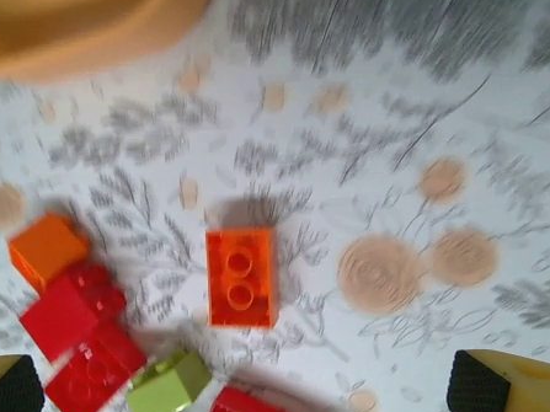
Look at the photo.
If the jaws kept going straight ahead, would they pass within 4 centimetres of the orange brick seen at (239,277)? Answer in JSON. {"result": false}
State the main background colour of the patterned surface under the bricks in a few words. White or very light grey
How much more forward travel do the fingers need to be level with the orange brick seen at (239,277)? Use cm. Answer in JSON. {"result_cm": 12.8}
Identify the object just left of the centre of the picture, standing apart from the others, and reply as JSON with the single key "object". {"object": "toy building brick"}
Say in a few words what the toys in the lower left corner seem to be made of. Hard, shiny plastic
